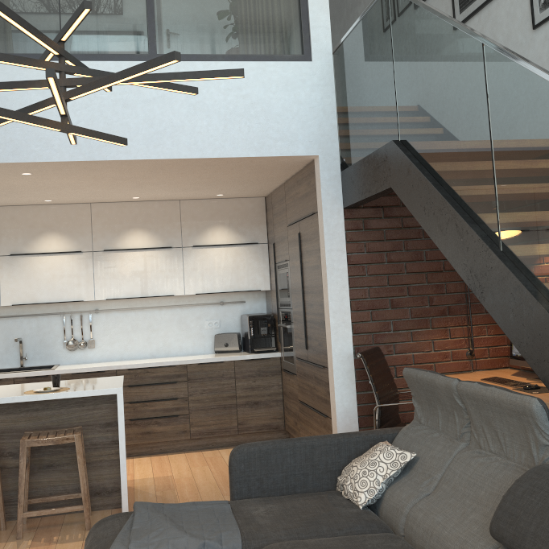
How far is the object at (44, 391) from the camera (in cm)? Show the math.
Opposite edges: (24, 391), (69, 389)
Actual size: about 30.7 cm
Size in pixels = sqrt((69 - 24)^2 + (391 - 389)^2) = 45 px
Focal length: about 710 px
Depth = focal length * actual size / size in pixels = 710 * 30.7 / 45 = 484.4 cm
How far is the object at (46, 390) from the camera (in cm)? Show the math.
Opposite edges: (33, 390), (60, 388)
Actual size: about 18.6 cm
Size in pixels = sqrt((60 - 33)^2 + (390 - 388)^2) = 27 px
Depth = focal length * actual size / size in pixels = 710 * 18.6 / 27 = 489.1 cm
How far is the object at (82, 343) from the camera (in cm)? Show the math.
Opposite edges: (79, 314), (80, 348)
Actual size: about 33.9 cm
Size in pixels = sqrt((80 - 79)^2 + (348 - 314)^2) = 34 px
Depth = focal length * actual size / size in pixels = 710 * 33.9 / 34 = 707.9 cm
